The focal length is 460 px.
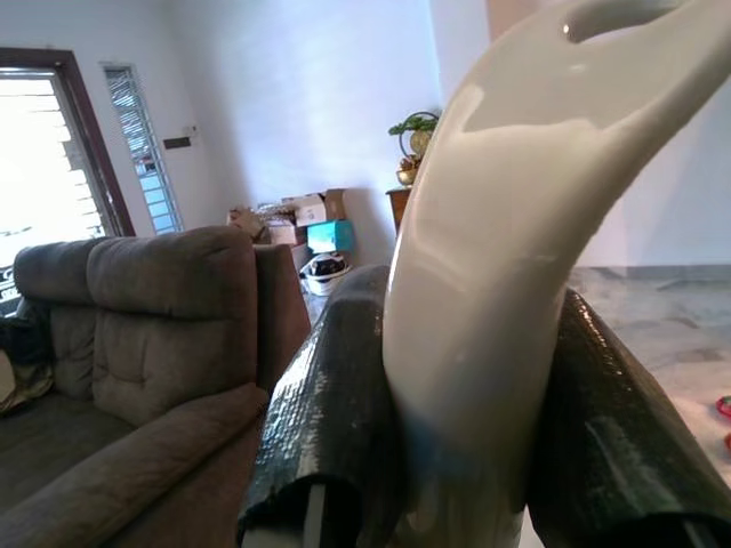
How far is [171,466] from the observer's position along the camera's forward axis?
37.12 inches

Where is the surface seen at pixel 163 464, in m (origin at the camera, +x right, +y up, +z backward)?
(-0.408, -0.401, -0.938)

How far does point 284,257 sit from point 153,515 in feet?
2.14

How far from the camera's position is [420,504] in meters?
0.06

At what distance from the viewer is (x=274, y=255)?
1240 millimetres

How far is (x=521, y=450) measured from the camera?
0.199 feet

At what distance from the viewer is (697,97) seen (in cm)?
6.3

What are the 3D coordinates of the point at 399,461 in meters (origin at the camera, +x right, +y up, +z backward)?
(0.004, -0.025, -0.060)

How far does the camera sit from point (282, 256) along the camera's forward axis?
124.7cm

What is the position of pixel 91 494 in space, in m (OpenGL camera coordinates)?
(-0.516, -0.432, -0.874)

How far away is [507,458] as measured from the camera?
0.06m

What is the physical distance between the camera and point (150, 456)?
944 millimetres

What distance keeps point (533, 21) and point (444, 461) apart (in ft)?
0.22

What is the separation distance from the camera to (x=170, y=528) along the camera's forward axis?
932 millimetres
